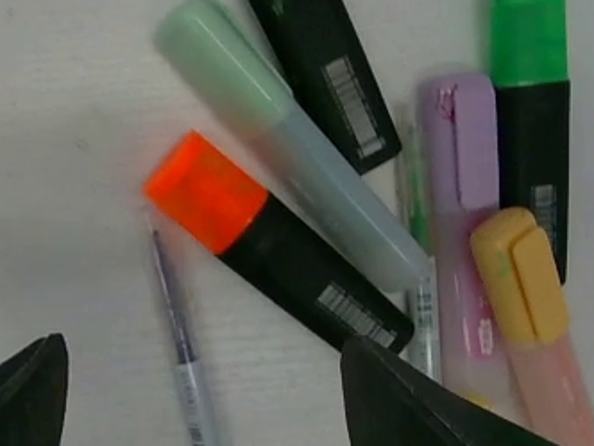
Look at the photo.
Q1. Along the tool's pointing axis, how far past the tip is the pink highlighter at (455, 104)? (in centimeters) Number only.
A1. 10.0

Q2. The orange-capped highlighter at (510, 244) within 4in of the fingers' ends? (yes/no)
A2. No

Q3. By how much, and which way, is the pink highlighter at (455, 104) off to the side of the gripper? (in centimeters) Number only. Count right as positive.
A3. +8.2

